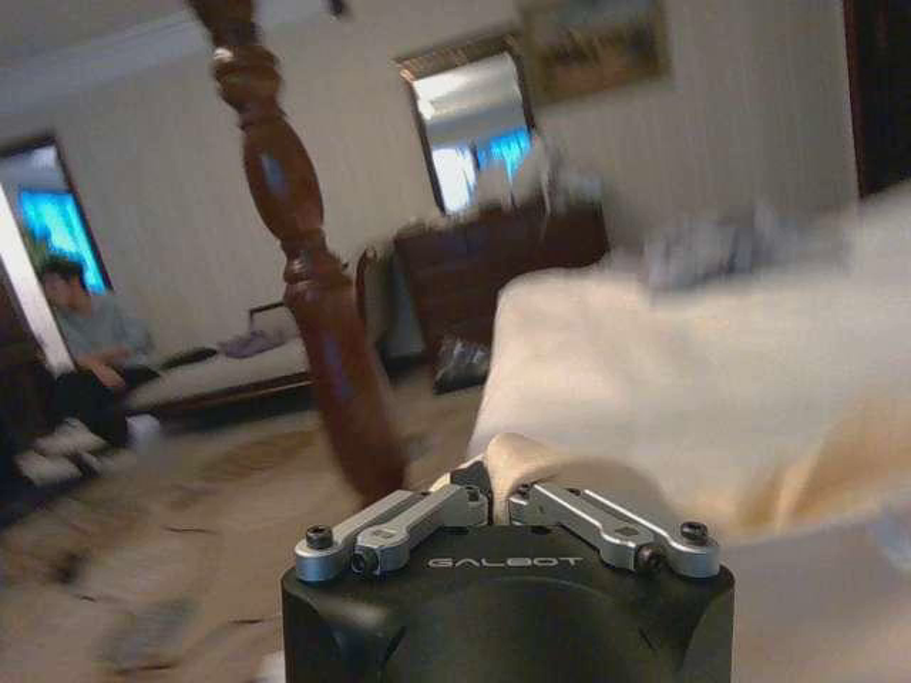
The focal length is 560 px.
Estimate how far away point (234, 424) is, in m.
3.526
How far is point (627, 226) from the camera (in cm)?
357.1
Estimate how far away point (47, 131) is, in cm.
374.3
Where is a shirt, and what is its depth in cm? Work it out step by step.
Location: (103, 330)
Edges: (104, 295), (104, 350)
Size in the image = 350 - 295 = 55 px
Real size ≈ 31.9 cm
Depth = focal length * real size / size in the image = 560 * 31.9 / 55 = 324.8 cm
